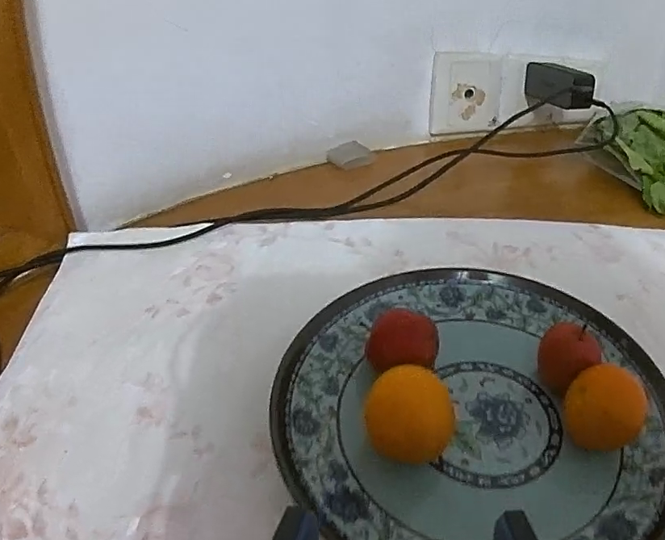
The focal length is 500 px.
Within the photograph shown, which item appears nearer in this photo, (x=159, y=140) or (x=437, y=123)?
(x=159, y=140)

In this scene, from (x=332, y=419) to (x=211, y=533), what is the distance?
0.067 metres

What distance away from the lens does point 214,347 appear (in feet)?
0.792

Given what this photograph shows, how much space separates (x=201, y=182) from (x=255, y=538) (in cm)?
30.4

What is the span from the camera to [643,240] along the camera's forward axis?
32.8cm

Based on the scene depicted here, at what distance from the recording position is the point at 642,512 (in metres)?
0.141

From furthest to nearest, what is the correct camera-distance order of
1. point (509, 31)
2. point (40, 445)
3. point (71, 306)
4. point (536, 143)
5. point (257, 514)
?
point (536, 143) → point (509, 31) → point (71, 306) → point (40, 445) → point (257, 514)

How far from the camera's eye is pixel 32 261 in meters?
0.329

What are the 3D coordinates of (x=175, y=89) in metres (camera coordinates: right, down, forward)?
(-0.120, -0.142, 0.348)

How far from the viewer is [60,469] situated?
0.598 feet

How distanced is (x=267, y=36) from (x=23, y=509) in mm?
351

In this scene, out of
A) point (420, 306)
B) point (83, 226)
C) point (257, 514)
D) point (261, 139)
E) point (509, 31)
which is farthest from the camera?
point (509, 31)

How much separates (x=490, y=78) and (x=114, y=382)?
441 millimetres

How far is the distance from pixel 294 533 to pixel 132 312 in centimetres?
20.6

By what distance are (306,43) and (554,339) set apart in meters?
0.308

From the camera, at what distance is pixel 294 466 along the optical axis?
16.4 cm

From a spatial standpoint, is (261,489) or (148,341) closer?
(261,489)

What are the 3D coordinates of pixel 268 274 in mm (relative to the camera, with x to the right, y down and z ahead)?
(-38, 2, 296)

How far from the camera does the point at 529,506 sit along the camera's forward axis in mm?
156

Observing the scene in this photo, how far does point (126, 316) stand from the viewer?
266mm

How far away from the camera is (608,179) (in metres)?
0.425

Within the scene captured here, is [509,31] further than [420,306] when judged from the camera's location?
Yes

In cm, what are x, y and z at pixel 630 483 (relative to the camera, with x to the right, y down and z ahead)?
(11.8, 7.9, 15.6)
